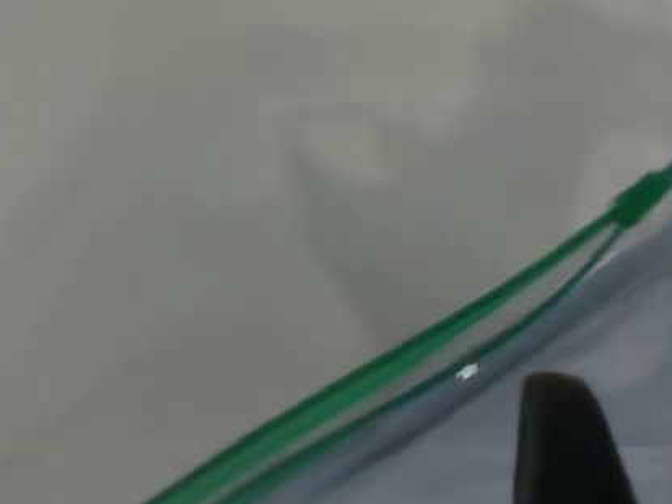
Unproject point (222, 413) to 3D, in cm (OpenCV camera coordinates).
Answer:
(-4.4, 6.2, 38.6)

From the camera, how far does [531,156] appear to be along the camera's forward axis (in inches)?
18.29

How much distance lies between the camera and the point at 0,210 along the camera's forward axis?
0.395 m

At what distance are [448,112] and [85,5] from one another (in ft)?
0.556

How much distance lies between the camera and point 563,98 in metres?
0.482

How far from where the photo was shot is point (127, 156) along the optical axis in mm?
416

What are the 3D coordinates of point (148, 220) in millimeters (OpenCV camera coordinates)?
(-76, -13, 408)

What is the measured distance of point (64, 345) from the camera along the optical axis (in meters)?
0.381

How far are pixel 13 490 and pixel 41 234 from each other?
0.320 feet

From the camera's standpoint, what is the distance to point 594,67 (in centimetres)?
49.3

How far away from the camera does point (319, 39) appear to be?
0.461 metres

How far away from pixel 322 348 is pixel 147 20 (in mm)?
167

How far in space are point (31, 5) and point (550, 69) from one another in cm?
24.3

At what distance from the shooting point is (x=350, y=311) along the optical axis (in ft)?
1.360

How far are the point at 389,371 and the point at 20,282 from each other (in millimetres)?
148

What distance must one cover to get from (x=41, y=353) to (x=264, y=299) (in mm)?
88

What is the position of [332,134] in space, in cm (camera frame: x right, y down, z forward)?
(-0.1, -5.3, 44.4)

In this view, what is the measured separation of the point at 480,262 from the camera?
1.435 feet
